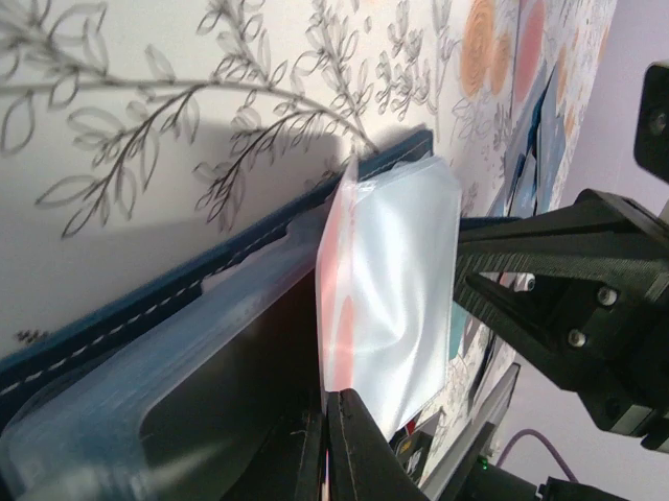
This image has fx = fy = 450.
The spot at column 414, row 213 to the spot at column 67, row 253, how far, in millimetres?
Best guess: 95 mm.

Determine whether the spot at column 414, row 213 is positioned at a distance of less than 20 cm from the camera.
Yes.

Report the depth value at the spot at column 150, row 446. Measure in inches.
Roughly 2.7 in.

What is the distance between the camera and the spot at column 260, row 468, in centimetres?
Depth: 6.2 cm.

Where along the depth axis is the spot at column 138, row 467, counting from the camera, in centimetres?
I'd say 6.7 cm.

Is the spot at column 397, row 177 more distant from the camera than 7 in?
No.

